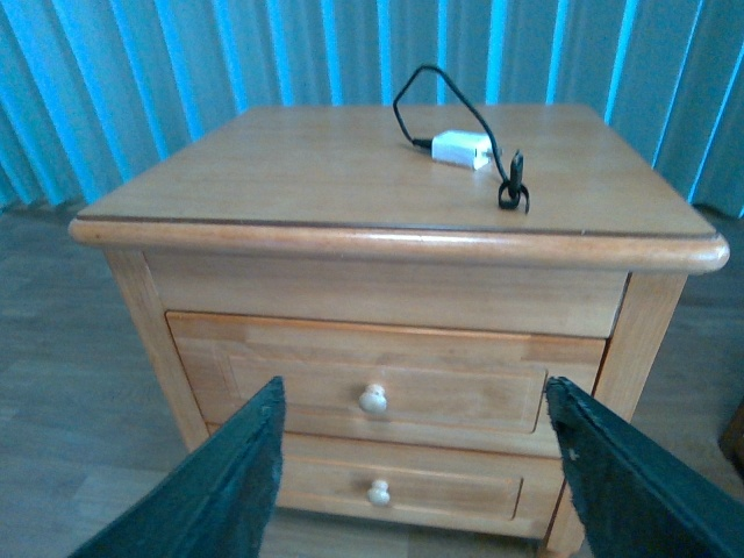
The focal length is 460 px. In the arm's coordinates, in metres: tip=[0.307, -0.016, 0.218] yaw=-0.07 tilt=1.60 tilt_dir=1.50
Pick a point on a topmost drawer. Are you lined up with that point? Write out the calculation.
Topmost drawer: at (384, 378)
Spot straight below the gripper: below the image
Gap right in the image ≈ -0.011 m
Gap up in the image ≈ 0.243 m
Image right, in the arm's axes = (cos(yaw), sin(yaw)) = (cos(-0.07), sin(-0.07)) = (0.998, -0.070)
Image up, in the arm's axes = (-sin(yaw), cos(yaw)) = (0.070, 0.998)
Move = gap right · image right + gap up · image up = -0.011 · (0.998, -0.070) + 0.243 · (0.070, 0.998) = (0.006, 0.243) m
Target = tip + move = (0.307, -0.016) + (0.006, 0.243) = (0.313, 0.227) m
Distance to move = √(0.006² + 0.243²) = 0.243 m
Lined up (within 0.02 m)? 0.243 ≥ 0.02, so no
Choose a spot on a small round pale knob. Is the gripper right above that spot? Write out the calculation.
Small round pale knob: at (372, 400)
Spot straight below the gripper: below the image
Gap right in the image ≈ -0.022 m
Gap up in the image ≈ 0.227 m
Image right, in the arm's axes = (cos(yaw), sin(yaw)) = (cos(-0.07), sin(-0.07)) = (0.998, -0.070)
Image up, in the arm's axes = (-sin(yaw), cos(yaw)) = (0.070, 0.998)
Move = gap right · image right + gap up · image up = -0.022 · (0.998, -0.070) + 0.227 · (0.070, 0.998) = (-0.006, 0.228) m
Target = tip + move = (0.307, -0.016) + (-0.006, 0.228) = (0.301, 0.212) m
Distance to move = √((-0.006)² + 0.228²) = 0.228 m
Lined up (within 0.02 m)? 0.228 ≥ 0.02, so no
